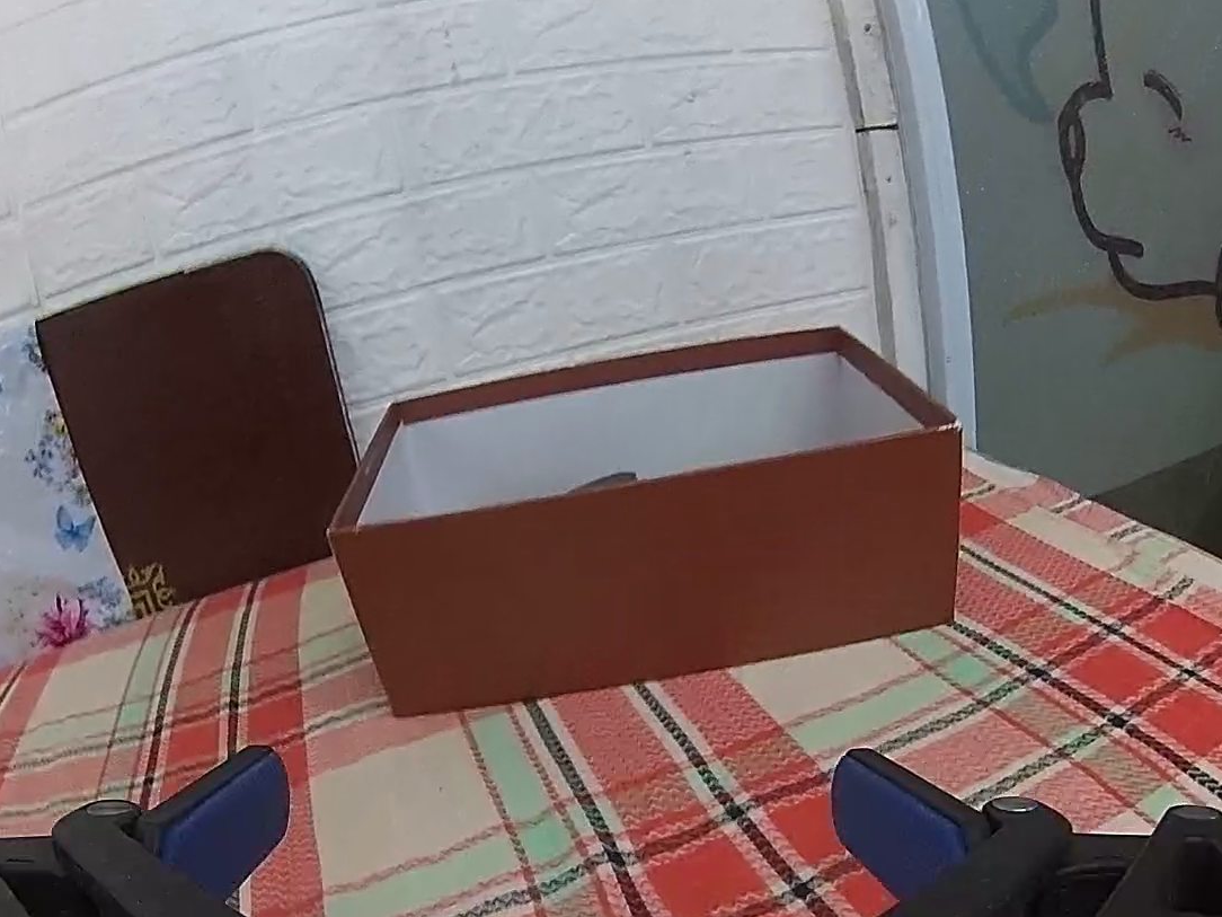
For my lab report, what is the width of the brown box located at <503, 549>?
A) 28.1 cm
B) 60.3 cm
A
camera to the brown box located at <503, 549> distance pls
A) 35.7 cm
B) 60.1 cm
A
